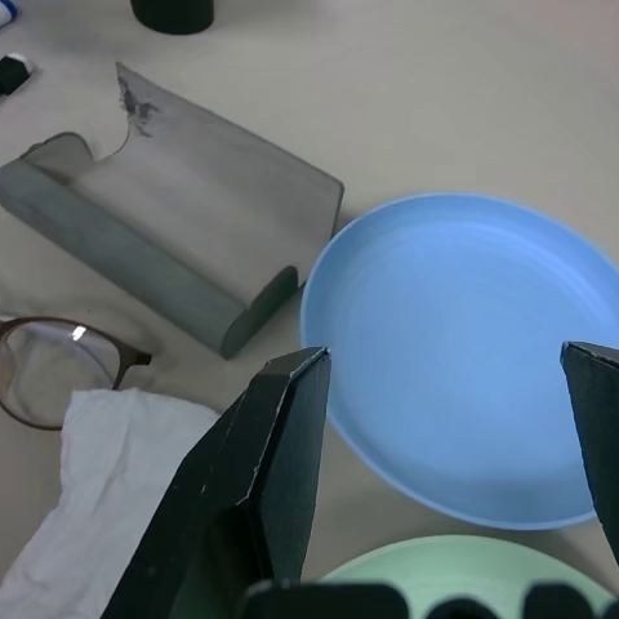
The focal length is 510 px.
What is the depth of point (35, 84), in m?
0.33
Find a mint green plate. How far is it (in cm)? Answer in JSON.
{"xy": [437, 568], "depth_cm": 19.4}
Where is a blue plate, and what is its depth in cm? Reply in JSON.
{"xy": [446, 299], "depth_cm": 28.0}
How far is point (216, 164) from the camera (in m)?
0.31
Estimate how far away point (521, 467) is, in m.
0.23
